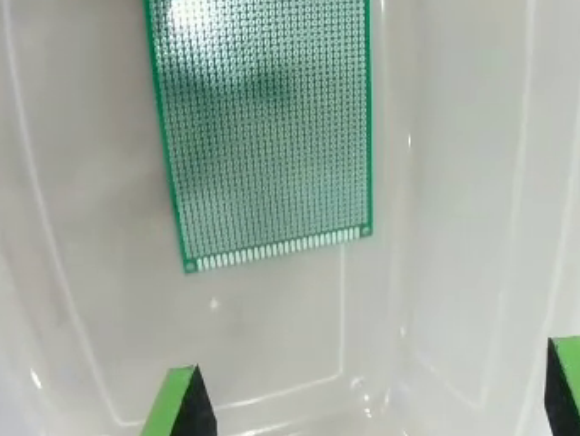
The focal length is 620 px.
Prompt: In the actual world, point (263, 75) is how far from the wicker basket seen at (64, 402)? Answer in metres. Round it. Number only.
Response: Not visible.

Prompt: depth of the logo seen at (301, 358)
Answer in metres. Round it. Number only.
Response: Not visible.

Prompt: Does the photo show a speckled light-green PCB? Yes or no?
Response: Yes.

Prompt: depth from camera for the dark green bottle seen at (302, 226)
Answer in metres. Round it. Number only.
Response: Not found.

